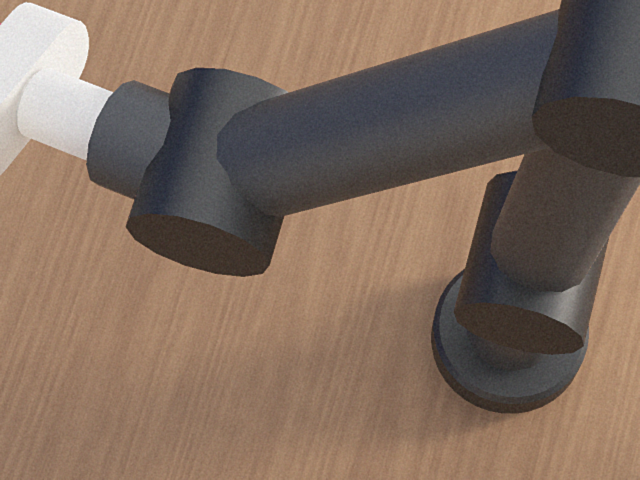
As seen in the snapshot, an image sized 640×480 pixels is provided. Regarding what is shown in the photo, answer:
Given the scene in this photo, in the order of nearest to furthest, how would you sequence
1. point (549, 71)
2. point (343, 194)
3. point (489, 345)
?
point (549, 71) < point (343, 194) < point (489, 345)

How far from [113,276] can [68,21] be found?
1.001 ft

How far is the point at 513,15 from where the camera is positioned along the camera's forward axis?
4.818ft

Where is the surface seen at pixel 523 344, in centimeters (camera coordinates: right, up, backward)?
(13.3, -6.8, -122.6)

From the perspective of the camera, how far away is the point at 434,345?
1352 millimetres

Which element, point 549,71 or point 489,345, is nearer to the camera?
point 549,71

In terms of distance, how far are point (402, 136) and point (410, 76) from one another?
0.031 meters

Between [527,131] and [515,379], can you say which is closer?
[527,131]

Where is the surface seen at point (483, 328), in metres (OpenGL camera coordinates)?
(0.106, -0.057, -1.218)

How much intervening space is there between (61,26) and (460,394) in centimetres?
41.9

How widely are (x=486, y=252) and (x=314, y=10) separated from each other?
35.3 cm

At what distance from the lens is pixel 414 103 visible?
958 mm

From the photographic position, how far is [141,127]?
106.6 centimetres

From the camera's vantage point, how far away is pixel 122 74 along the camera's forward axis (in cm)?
144.7

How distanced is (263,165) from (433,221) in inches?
15.93

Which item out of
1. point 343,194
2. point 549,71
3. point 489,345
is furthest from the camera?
point 489,345

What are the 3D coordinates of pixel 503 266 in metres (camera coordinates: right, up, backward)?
(0.114, -0.016, -1.166)

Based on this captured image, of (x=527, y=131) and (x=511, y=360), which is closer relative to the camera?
(x=527, y=131)

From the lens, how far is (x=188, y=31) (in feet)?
4.792

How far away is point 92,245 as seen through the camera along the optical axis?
139.9cm

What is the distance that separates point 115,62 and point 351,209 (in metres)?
0.218

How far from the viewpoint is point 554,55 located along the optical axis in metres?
0.900

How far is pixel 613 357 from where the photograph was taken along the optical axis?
1374 mm
